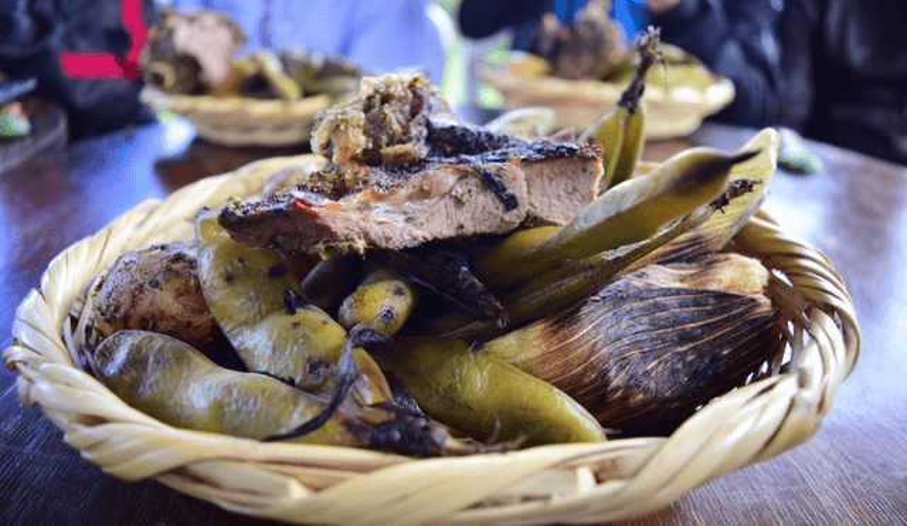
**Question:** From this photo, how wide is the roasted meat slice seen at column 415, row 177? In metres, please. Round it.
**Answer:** 0.07 metres

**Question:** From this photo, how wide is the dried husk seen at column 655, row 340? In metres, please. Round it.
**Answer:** 0.06 metres

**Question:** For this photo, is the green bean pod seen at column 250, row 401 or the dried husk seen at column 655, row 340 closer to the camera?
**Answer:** the green bean pod

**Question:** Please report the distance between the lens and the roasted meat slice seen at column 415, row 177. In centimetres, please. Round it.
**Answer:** 27 centimetres

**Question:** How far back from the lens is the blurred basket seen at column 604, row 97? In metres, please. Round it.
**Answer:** 0.60 metres

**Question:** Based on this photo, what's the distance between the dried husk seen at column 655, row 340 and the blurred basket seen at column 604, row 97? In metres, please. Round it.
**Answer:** 0.39 metres

